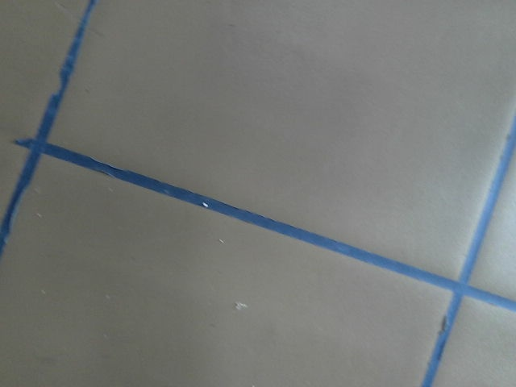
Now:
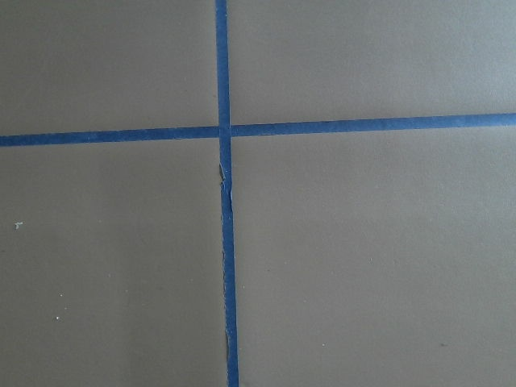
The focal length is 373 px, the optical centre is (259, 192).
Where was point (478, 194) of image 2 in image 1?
out of view
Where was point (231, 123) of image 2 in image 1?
[468, 284]
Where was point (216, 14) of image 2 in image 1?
[491, 185]
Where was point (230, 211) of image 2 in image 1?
[438, 360]
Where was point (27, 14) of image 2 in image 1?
[328, 111]
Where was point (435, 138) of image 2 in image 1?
out of view
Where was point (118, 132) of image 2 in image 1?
[370, 254]
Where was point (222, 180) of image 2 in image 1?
[442, 329]
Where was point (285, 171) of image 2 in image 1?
[495, 340]
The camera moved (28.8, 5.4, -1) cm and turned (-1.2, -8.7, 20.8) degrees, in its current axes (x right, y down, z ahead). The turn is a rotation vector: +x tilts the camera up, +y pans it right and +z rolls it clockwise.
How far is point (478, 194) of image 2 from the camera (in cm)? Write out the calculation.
Match in image 1: out of view, so can't triangulate
Estimated depth ~ 31.9 cm
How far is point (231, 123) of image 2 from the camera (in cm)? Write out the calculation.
Match in image 1: (468, 284)
Lens distortion: small
With the camera's turn undone = (468, 284) rotated by (1.2, 8.7, -20.8) degrees = (569, 186)
Parallax in x = 569 - 231 = 338 px
Pixels from centre = 569 - 259 = 310 px
Depth = (focal length * move right - pixels from centre * move ahead) / parallax = (373 * 28.8 - 310 * (-1)) / 338 = (10742.4 - (-310)) / 338 = 11052.4 / 338 = 32.7 cm
